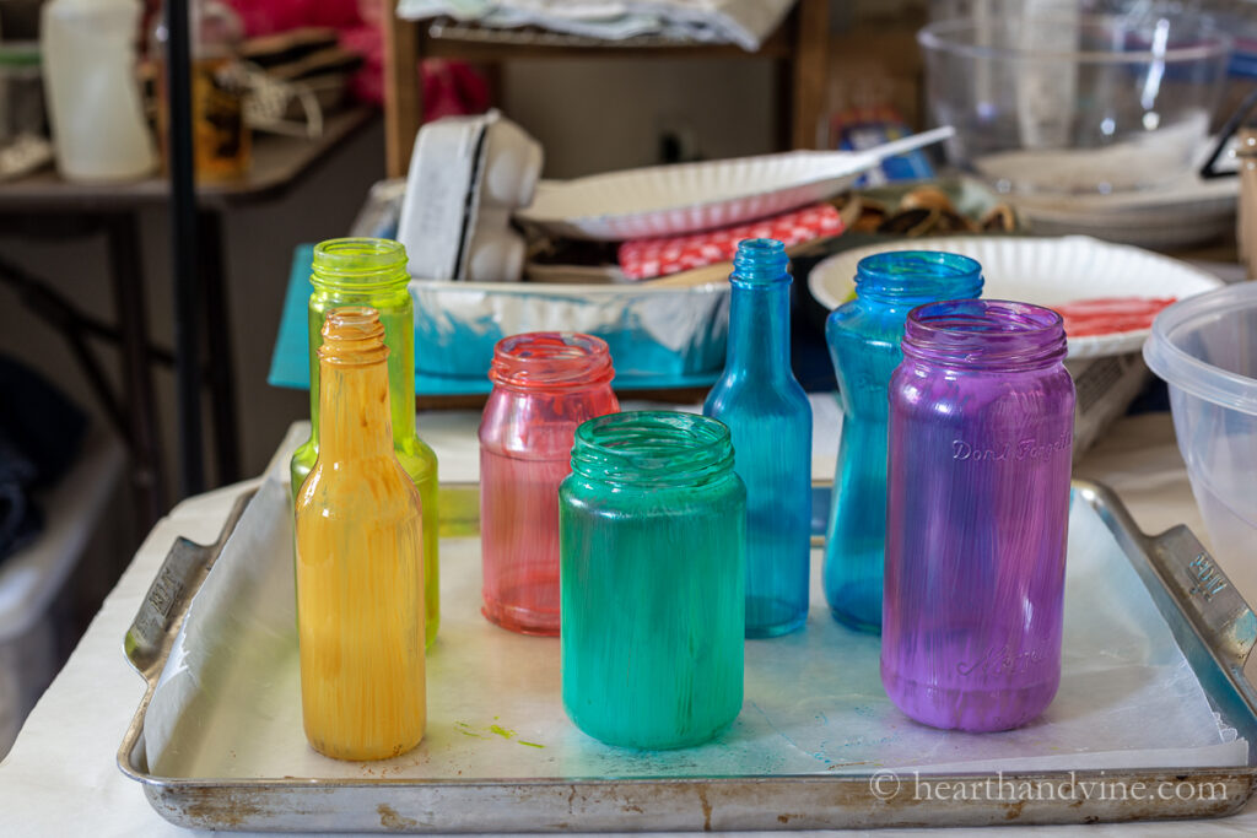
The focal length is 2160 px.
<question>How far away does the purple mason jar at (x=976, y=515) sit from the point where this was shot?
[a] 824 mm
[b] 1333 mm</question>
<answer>a</answer>
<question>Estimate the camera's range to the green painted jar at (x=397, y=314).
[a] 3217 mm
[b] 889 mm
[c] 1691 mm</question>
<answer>b</answer>
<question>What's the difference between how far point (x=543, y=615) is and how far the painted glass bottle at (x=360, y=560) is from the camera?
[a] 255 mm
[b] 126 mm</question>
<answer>b</answer>
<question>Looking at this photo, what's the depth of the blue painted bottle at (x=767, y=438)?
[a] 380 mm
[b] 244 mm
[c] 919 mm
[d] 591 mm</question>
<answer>c</answer>
